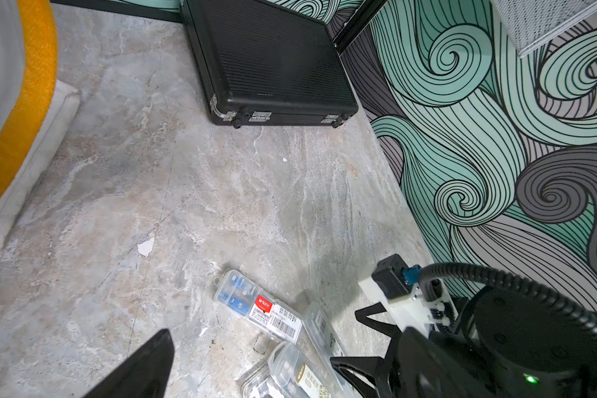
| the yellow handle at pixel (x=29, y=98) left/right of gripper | left |
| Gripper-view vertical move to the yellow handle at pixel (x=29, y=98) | up |
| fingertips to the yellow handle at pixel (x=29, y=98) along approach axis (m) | 0.12 |
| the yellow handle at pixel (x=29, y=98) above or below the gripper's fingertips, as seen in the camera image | above |
